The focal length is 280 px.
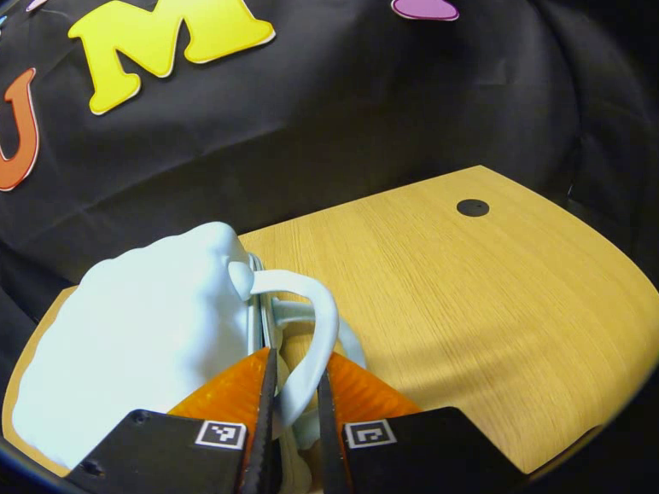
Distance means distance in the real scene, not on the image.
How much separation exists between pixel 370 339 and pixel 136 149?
1.481 ft

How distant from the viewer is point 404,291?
0.304 meters

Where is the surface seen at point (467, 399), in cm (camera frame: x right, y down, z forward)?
(12.7, 15.4, 18.1)

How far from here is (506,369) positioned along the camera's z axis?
191 mm

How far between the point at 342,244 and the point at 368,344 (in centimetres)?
18.2

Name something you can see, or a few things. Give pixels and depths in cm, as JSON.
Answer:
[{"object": "wooden table", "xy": [482, 311], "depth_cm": 25.2}, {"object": "pale blue suitcase", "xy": [139, 345], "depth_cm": 12.1}]

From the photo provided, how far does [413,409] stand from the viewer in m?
0.083

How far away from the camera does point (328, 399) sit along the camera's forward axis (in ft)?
0.303

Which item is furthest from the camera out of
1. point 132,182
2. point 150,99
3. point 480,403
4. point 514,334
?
point 132,182

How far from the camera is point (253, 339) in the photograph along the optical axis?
15.0cm

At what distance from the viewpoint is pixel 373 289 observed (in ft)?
1.038

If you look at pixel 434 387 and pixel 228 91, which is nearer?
pixel 434 387

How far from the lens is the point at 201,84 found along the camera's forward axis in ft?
0.950

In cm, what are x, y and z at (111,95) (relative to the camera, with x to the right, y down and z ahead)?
(-33.3, -27.1, 25.1)

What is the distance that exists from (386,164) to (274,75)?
247 mm

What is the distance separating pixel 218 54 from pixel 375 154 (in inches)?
12.16

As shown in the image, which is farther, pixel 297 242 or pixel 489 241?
pixel 297 242

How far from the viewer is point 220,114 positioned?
1.072 feet
